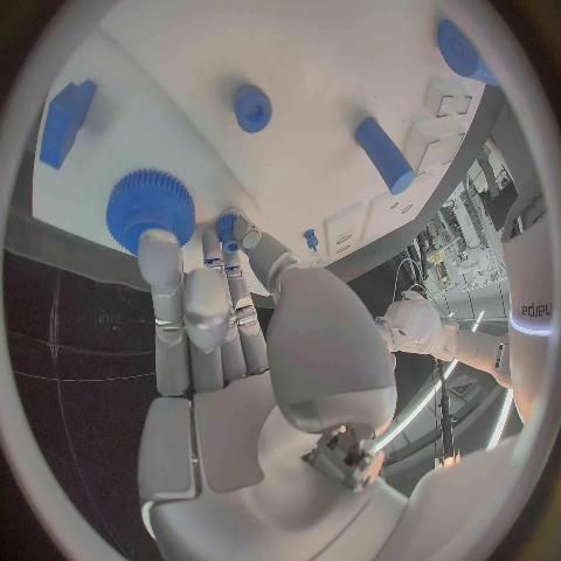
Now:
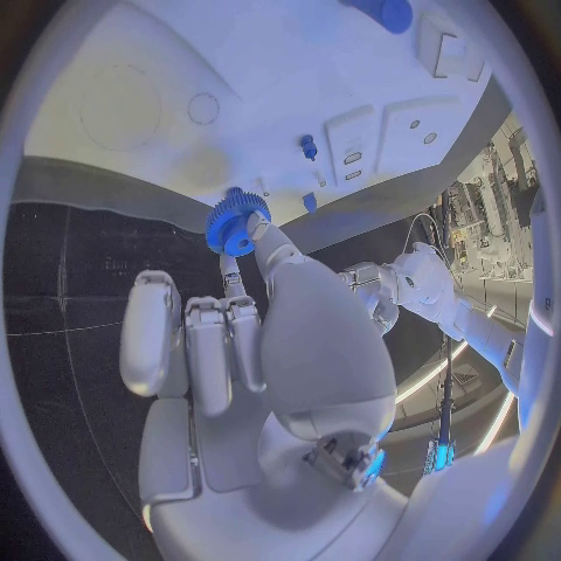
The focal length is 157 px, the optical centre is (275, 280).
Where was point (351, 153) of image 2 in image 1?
[343, 236]
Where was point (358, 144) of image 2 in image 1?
[349, 228]
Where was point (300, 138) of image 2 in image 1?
[304, 232]
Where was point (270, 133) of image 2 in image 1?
[281, 232]
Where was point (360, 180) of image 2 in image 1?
[348, 250]
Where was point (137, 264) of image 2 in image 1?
[131, 319]
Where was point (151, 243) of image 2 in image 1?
[146, 299]
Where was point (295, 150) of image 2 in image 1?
[299, 240]
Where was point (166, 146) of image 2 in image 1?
[192, 244]
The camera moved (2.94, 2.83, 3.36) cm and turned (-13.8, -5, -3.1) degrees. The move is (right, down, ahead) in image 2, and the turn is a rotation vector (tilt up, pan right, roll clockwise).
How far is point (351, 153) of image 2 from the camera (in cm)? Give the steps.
Same point in image 1: (343, 236)
Lens distortion: too large to triangulate
Depth ≈ 15.4 cm
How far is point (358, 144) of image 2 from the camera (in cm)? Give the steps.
Same point in image 1: (349, 228)
Lens distortion: too large to triangulate
Depth ≈ 14.0 cm
